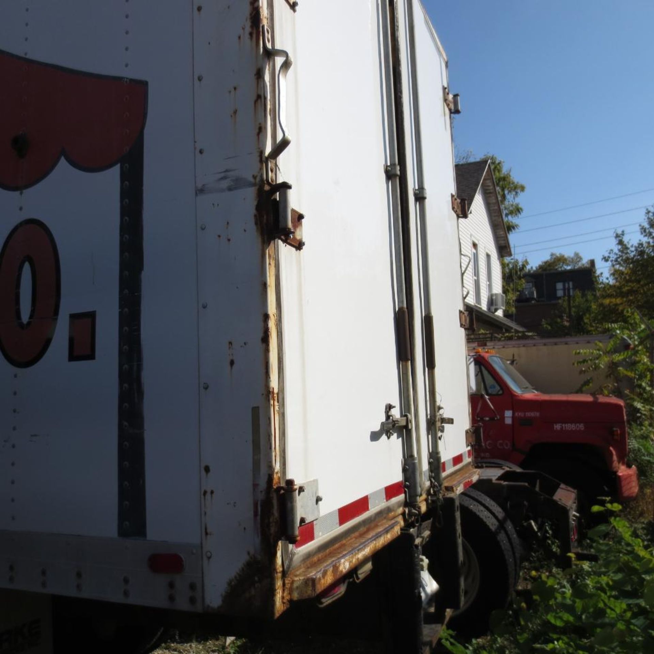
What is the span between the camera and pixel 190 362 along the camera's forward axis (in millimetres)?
2391

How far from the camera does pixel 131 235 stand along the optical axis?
2.56 m

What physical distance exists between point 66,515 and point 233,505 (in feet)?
2.33

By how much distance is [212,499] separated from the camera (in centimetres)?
229

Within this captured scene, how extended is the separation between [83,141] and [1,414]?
1.11 meters

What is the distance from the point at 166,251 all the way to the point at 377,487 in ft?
4.69

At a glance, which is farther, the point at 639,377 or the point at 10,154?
the point at 639,377

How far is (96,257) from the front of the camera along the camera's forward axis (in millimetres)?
2625

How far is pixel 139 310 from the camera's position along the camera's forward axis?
250 centimetres

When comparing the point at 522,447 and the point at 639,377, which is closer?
the point at 522,447

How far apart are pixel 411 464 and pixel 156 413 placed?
61.6 inches

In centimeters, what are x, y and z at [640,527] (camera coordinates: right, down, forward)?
(358, 228, 809)

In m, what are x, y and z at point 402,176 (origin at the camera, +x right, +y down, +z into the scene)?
(0.41, -0.83, 3.91)

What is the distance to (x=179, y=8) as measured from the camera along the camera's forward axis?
2584 millimetres

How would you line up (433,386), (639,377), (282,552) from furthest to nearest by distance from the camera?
(639,377) > (433,386) > (282,552)

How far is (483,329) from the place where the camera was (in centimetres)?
2155

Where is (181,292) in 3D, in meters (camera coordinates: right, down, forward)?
(-0.50, -0.12, 2.43)

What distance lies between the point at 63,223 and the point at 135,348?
0.63 m

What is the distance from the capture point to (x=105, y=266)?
2.60 metres

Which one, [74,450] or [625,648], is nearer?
[74,450]

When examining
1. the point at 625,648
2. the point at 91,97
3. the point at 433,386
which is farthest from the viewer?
the point at 433,386

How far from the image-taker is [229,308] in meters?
2.34

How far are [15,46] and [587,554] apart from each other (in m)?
5.96
